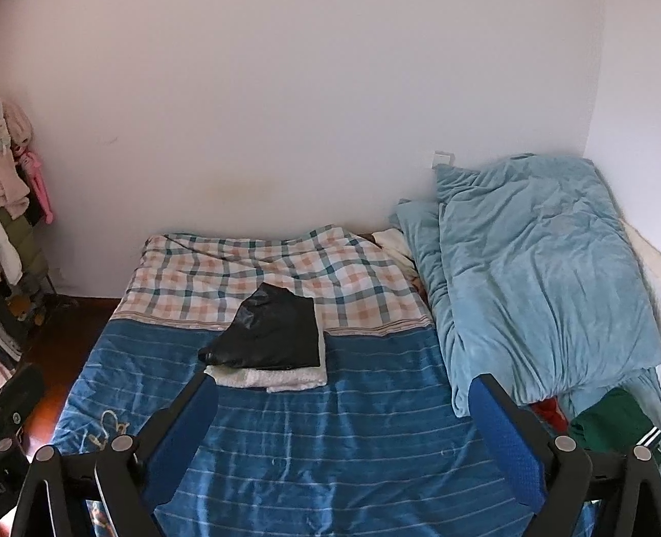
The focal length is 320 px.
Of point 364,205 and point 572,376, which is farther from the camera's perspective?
point 364,205

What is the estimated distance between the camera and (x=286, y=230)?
1.410 metres

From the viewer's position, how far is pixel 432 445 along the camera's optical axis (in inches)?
29.45

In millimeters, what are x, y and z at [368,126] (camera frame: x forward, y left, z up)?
(1145, -144, 560)

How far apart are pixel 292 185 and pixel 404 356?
813 millimetres

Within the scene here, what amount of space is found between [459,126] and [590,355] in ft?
3.321

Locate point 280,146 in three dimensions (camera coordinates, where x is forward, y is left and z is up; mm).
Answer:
(1180, 203, 487)

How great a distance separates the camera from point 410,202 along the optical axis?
4.412ft

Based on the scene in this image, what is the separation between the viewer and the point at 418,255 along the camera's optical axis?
47.08 inches

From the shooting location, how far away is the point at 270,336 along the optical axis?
3.043ft

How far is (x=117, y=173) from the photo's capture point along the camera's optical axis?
3.835 ft

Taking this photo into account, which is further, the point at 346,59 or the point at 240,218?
the point at 240,218

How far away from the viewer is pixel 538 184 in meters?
1.150

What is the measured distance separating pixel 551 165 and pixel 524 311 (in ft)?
2.652

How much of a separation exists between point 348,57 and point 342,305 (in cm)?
93.4

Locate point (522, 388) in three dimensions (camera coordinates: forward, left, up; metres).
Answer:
(0.750, -0.565, -0.352)

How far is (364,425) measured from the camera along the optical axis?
2.607ft

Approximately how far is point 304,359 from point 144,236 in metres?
1.062

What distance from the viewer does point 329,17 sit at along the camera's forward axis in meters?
0.872

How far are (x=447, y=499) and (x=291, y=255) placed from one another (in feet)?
3.582
